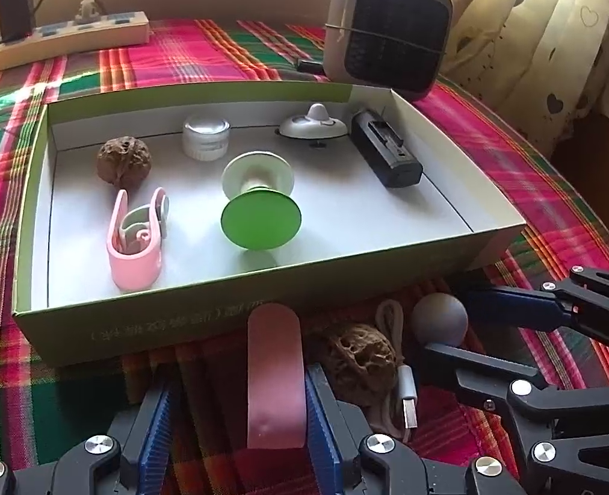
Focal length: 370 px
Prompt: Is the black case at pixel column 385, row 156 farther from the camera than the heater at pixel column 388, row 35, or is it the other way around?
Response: the heater

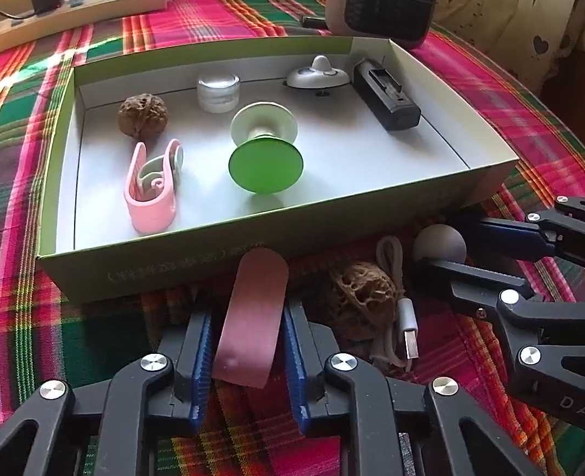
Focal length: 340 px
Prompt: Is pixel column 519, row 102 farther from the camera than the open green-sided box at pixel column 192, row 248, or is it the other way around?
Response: pixel column 519, row 102

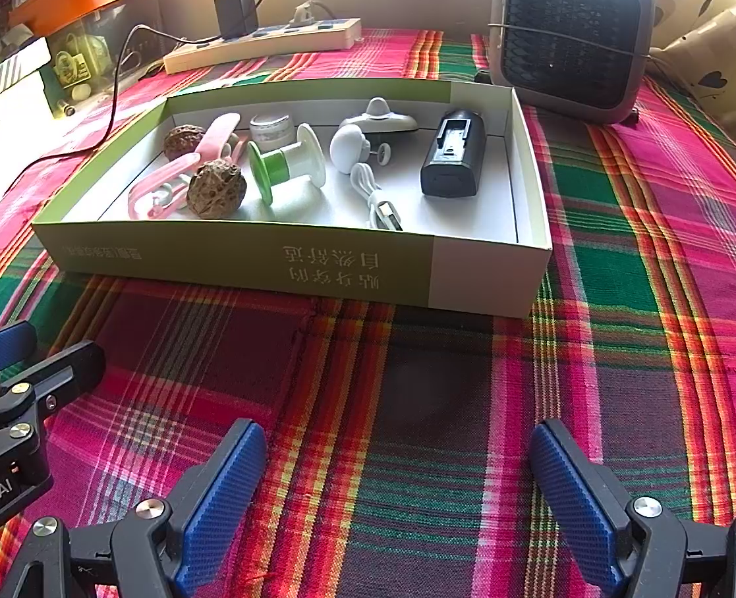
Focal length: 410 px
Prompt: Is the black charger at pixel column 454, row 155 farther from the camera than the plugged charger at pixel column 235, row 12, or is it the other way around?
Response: the plugged charger

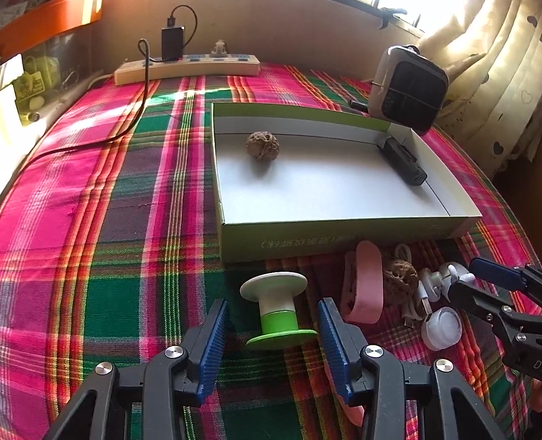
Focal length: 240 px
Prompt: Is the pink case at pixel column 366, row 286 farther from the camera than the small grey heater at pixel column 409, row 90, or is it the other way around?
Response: the small grey heater

